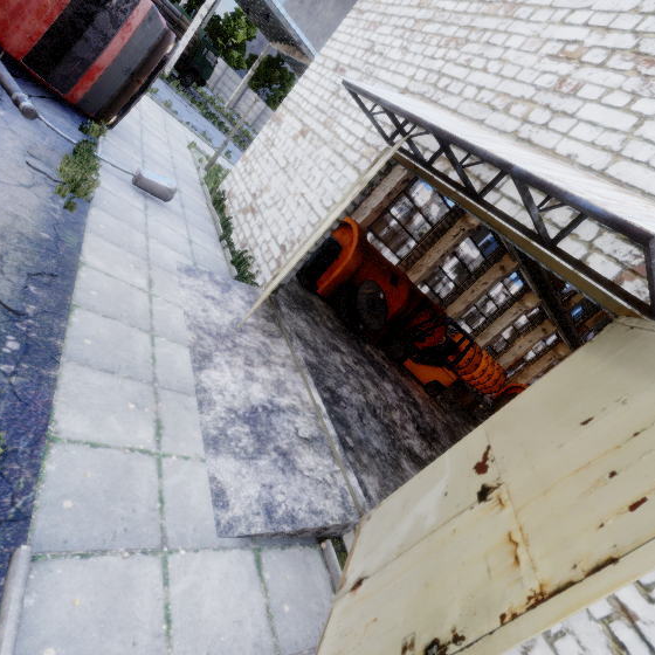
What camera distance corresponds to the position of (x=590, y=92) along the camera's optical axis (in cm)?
506

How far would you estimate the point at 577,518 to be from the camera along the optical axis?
6.64 ft

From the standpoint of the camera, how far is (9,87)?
24.7ft

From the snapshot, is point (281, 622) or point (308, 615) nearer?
point (281, 622)

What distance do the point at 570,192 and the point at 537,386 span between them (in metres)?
1.98

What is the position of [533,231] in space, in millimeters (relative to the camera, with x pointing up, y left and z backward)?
(1244, -2691, -4814)

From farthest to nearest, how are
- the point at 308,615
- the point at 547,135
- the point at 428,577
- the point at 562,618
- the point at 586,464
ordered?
the point at 547,135 → the point at 308,615 → the point at 428,577 → the point at 586,464 → the point at 562,618

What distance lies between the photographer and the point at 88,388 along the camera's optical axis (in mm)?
3961

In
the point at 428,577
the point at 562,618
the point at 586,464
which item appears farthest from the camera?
the point at 428,577

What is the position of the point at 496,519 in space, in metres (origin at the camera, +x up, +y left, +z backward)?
(-1.40, -1.22, -2.58)

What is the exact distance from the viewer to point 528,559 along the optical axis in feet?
6.75

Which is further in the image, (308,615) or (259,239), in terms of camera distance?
(259,239)

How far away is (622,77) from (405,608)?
6.57m

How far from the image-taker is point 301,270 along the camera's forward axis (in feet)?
38.6

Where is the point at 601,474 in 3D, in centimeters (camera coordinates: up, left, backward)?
(-90, -167, -215)

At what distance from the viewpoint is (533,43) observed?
6.11 meters

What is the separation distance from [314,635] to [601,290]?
4696 mm

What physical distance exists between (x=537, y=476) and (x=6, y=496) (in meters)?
3.89

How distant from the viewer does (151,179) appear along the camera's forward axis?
28.3 ft

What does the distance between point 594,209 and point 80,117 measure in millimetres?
11253

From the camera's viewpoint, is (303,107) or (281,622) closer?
(281,622)

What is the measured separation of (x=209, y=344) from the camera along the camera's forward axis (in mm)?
6052

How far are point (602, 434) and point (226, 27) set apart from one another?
61927mm
